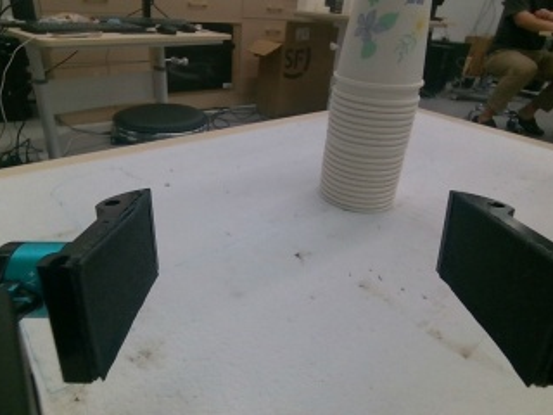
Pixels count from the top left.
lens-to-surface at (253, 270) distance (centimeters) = 25
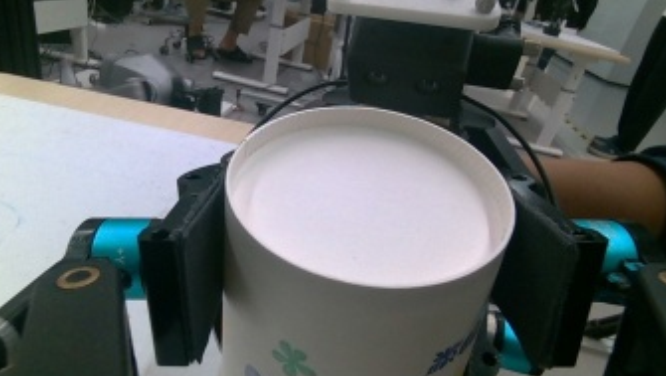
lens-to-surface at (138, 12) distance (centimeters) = 340
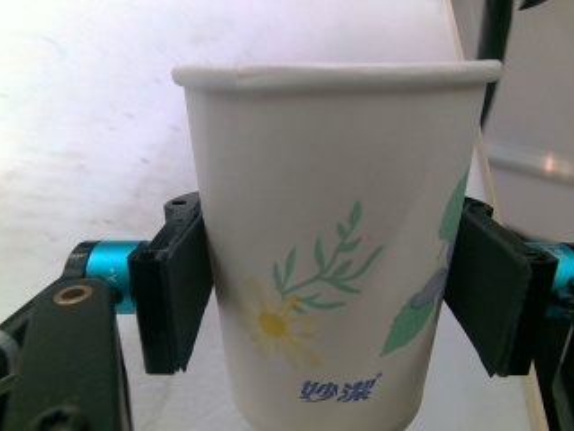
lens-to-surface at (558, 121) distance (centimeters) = 124
